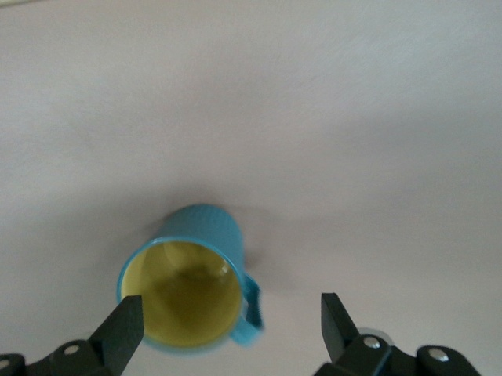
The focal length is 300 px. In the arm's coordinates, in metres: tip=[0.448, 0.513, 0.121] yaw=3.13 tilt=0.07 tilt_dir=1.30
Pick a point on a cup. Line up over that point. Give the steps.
Cup: at (187, 273)
Spot straight below the gripper: (236, 276)
Gap right in the picture ≈ -0.049 m
Gap up in the picture ≈ -0.035 m
Picture right, in the arm's axes = (cos(yaw), sin(yaw)) = (cos(3.13), sin(3.13)) = (-1.000, 0.012)
Picture up, in the arm's axes = (-sin(yaw), cos(yaw)) = (-0.012, -1.000)
Move = gap right · picture right + gap up · picture up = -0.049 · (-1.000, 0.012) + (-0.035) · (-0.012, -1.000) = (0.049, 0.034) m
New position = tip + move = (0.448, 0.513) + (0.049, 0.034) = (0.497, 0.547) m
Distance to move = √(0.049² + 0.034²) = 0.060 m
Lined up already (within 0.02 m)? 0.060 ≥ 0.02, so no
